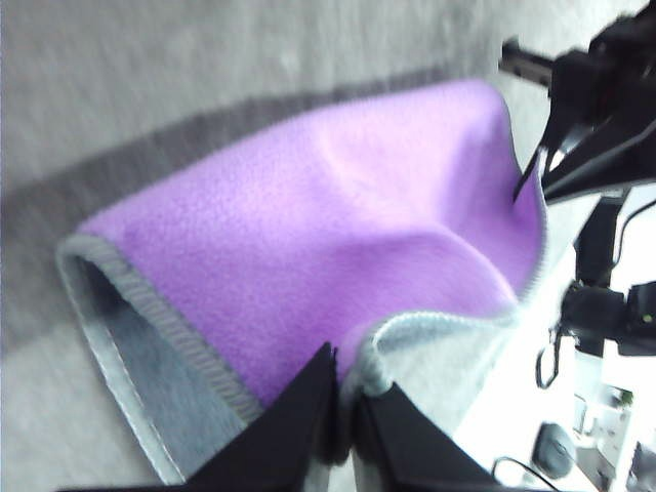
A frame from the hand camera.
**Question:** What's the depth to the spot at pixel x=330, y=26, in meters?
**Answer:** approx. 0.189 meters

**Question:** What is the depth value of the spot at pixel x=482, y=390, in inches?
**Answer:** approx. 15.5 inches

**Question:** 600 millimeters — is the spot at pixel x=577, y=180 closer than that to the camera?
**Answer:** yes

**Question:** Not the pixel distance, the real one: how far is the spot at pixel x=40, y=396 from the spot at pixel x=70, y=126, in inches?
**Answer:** approx. 2.8 inches

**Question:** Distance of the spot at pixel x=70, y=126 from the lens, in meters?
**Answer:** approx. 0.121 meters

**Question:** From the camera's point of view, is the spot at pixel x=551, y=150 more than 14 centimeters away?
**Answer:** yes

